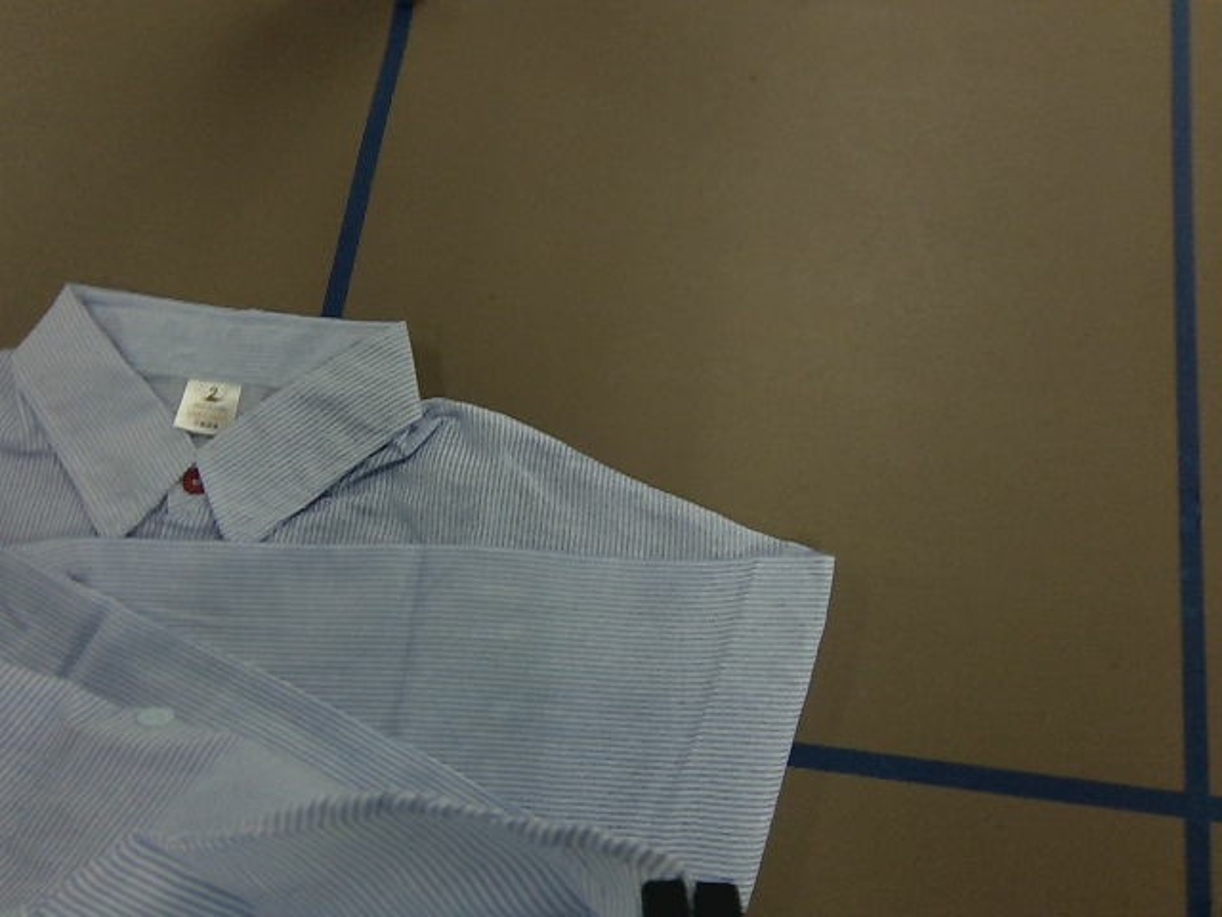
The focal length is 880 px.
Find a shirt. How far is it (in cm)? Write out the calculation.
Position in the image: (524, 612)
Edge pixels: (21, 342), (791, 737)
Apparent span = √((791 − 21)² + (737 − 342)²) = 865 px
True span ≈ 38.6 cm
Depth = focal length × true span ÷ apparent span = 880 × 38.6 ÷ 865 = 39.3 cm
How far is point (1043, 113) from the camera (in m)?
0.443
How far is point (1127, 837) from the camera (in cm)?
35.3
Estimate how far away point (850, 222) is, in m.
0.427
